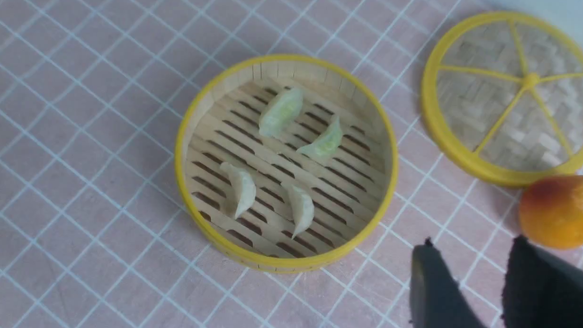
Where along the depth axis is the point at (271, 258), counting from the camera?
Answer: Its depth is about 16.4 inches.
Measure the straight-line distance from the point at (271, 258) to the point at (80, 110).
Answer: approx 12.0 inches
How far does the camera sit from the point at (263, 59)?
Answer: Around 19.8 inches.
